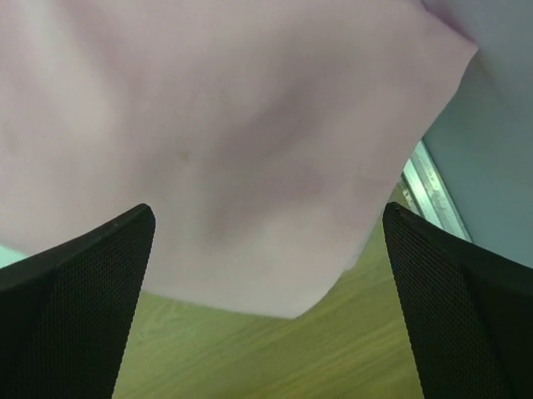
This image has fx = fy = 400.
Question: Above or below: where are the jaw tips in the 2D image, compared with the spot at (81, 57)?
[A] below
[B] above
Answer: [A]

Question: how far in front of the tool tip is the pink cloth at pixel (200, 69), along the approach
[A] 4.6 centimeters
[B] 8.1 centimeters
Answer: [B]

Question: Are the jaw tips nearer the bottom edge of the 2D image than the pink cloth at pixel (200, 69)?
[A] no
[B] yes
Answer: [B]

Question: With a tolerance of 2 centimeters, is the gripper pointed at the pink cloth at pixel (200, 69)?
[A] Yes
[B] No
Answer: [B]

